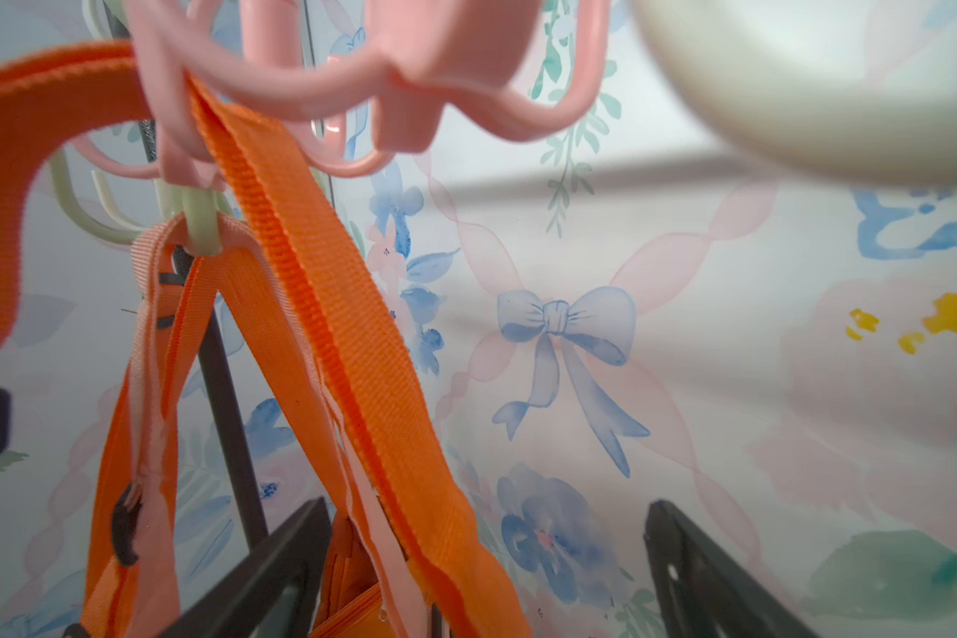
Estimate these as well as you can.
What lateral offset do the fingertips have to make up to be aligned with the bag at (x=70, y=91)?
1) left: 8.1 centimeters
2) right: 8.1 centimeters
1
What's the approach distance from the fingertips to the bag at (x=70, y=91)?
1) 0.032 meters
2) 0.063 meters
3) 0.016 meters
3
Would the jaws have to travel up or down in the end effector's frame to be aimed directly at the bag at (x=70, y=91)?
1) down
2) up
2
